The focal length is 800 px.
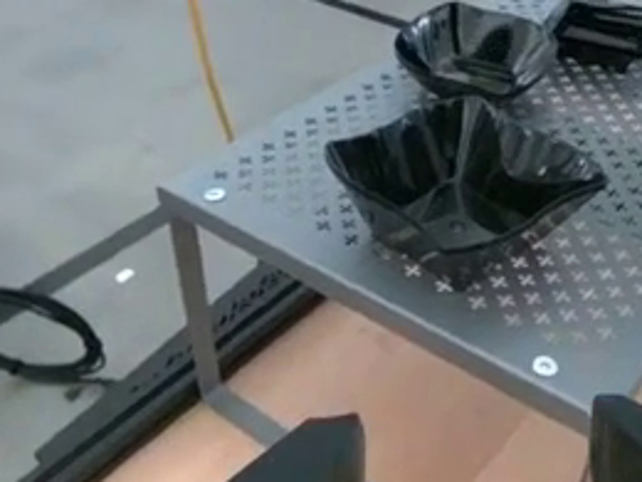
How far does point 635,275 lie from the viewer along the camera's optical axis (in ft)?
1.039

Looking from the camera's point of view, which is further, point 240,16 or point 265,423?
point 240,16

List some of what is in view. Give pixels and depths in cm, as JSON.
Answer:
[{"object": "glossy black wavy-edged dish", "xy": [462, 179], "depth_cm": 36.4}, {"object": "smaller black bowl-shaped dish", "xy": [480, 53], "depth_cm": 40.9}]

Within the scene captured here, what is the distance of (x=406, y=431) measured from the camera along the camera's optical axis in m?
0.451

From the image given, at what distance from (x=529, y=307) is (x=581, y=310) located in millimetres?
20

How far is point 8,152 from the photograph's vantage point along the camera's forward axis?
2339 mm

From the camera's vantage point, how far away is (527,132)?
1.150 ft

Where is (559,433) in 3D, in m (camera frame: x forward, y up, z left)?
(0.443, -0.110, -0.137)

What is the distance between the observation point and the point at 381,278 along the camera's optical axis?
0.323m

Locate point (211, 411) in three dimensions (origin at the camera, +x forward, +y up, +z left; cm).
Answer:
(46.8, -10.0, 6.3)

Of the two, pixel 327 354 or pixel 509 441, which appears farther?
pixel 327 354

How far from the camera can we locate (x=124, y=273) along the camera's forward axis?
1.889m

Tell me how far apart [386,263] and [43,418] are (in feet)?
4.506

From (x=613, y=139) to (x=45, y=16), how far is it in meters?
3.023

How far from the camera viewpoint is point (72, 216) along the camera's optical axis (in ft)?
6.835

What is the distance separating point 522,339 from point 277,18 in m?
2.857

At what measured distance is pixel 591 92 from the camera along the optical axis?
0.440 meters

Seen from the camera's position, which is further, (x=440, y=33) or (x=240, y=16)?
(x=240, y=16)
